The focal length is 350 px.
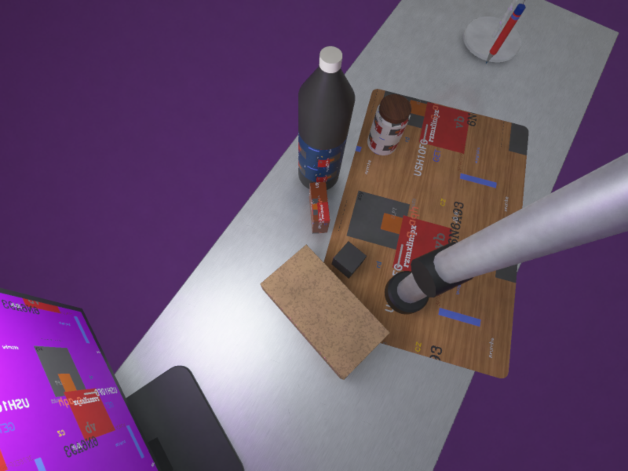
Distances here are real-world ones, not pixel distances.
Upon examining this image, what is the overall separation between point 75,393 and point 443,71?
0.96 m

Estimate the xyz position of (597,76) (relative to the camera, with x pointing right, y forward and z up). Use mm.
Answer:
(711, 889, 399)

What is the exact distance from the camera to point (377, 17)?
1.79 metres

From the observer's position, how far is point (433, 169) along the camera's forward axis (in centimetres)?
77.7

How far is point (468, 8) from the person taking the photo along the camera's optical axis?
0.95 meters

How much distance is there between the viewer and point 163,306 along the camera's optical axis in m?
1.27

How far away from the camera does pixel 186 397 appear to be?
1.955 feet

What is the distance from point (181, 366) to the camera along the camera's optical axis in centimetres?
61.3

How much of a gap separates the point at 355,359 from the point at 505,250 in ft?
1.11

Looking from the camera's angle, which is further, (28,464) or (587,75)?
(587,75)

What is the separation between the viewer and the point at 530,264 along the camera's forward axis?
4.526ft

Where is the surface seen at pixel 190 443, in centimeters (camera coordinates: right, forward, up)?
(-20.0, 57.4, -33.6)

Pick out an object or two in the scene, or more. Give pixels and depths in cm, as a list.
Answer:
- box [319,207]: 66.2 cm
- marker [506,31]: 74.7 cm
- jar [388,124]: 68.4 cm
- bottle [324,120]: 53.0 cm

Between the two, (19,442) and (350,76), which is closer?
(19,442)

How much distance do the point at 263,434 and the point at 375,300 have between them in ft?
0.99

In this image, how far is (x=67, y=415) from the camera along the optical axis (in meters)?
0.39

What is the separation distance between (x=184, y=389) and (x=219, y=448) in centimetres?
11.0

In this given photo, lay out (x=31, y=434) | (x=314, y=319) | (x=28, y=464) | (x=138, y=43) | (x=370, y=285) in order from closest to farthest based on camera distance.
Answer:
1. (x=28, y=464)
2. (x=31, y=434)
3. (x=314, y=319)
4. (x=370, y=285)
5. (x=138, y=43)
